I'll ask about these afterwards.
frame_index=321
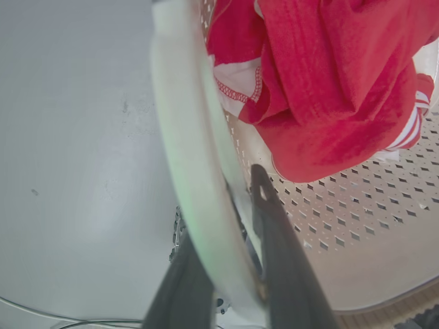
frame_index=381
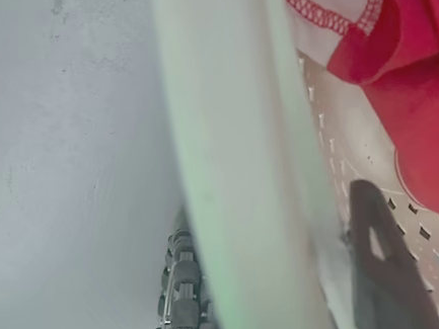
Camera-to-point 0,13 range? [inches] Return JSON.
{"answer_in": 17.4}

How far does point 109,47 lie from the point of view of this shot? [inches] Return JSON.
{"answer_in": 17.6}

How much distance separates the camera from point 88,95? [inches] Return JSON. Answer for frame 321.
{"answer_in": 14.2}

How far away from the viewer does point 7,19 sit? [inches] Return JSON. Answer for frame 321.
{"answer_in": 14.6}

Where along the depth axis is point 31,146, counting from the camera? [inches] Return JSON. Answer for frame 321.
{"answer_in": 15.0}

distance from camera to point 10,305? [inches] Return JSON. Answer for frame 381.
{"answer_in": 19.3}

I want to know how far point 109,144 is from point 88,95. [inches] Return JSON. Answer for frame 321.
{"answer_in": 3.2}

